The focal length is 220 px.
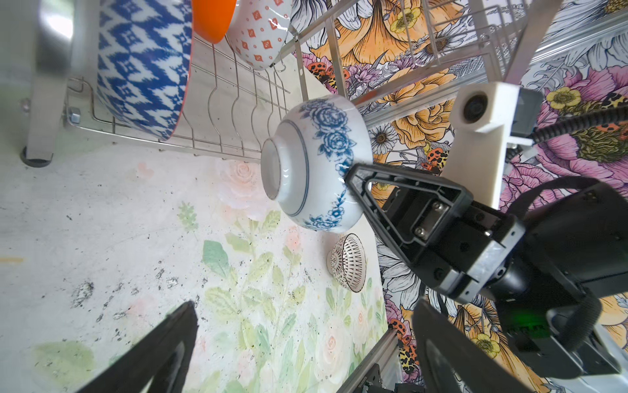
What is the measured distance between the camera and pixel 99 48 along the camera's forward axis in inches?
5.22

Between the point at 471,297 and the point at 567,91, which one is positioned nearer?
the point at 471,297

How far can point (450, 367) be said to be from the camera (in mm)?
80

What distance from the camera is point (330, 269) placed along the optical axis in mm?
488

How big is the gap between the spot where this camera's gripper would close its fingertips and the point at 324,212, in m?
0.081

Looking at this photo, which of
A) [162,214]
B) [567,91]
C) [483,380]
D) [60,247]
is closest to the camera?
[483,380]

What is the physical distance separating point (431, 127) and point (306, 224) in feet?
2.590

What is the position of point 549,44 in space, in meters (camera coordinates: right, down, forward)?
(0.671, -0.370, 0.605)

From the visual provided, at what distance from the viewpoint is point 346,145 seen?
0.504 ft

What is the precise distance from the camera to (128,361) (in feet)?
0.208

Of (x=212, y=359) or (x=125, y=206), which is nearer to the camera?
(x=125, y=206)

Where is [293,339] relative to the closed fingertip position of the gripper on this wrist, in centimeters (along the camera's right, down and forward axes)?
(-2.0, 18.3, 27.3)

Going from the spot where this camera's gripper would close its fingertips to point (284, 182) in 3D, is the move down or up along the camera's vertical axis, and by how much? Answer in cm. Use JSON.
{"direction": "up", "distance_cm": 5.5}

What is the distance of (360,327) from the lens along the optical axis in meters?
0.561

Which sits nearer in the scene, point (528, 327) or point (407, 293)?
point (528, 327)

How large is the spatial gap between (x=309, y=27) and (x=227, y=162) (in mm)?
271

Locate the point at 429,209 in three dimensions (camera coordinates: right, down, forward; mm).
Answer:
(90, 14, 162)

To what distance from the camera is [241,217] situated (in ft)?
1.083

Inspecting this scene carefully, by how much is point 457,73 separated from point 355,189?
2.627 feet

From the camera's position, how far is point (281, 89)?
472 mm

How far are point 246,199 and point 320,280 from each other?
234 millimetres

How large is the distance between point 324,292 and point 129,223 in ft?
1.208

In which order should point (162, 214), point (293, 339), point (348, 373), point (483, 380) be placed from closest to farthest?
1. point (483, 380)
2. point (162, 214)
3. point (293, 339)
4. point (348, 373)

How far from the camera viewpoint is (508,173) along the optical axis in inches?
25.50

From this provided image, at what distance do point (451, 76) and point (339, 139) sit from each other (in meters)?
0.795

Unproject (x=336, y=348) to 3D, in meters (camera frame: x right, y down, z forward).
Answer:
(0.064, 0.312, 0.462)

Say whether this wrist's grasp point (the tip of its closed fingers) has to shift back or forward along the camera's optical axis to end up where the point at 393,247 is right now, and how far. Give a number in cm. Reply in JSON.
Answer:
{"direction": "forward", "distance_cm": 7.1}
